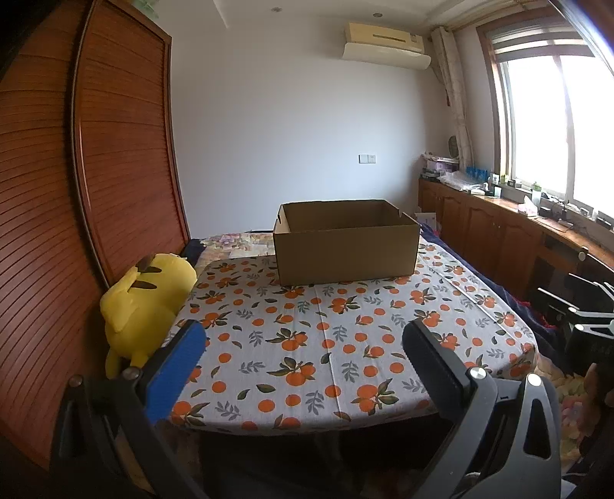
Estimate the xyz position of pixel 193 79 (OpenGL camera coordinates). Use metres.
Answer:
(-1.053, 1.650, -1.587)

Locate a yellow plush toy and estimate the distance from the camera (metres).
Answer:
[144,299], 0.549 metres

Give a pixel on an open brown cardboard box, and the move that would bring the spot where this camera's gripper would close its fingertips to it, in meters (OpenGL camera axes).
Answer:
[347,246], offset (0.083, 0.050, -0.325)

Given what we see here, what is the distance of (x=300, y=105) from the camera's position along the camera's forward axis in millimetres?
1828

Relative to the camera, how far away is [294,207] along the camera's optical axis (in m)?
0.651

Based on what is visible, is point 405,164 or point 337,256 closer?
point 337,256

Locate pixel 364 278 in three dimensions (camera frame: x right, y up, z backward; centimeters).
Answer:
(12.7, -5.3, -49.7)

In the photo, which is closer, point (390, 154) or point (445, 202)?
point (445, 202)

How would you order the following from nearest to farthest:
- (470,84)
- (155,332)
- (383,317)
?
(383,317), (155,332), (470,84)

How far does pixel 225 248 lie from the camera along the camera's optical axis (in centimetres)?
128.6

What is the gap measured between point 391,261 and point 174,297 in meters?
0.601

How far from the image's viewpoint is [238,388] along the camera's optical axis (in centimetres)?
27.1

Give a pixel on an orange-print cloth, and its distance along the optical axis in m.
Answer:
(326, 338), 0.355 m

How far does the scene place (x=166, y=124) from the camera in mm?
959

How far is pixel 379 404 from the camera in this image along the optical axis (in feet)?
0.775

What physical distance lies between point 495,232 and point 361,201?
1275 mm

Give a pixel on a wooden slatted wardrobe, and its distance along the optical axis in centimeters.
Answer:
(115, 154), 60.0 centimeters

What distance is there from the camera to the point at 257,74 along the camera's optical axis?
1.652m

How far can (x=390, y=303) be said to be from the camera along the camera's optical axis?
1.374 ft

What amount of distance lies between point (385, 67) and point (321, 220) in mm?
2136

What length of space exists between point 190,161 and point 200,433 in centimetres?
226.7
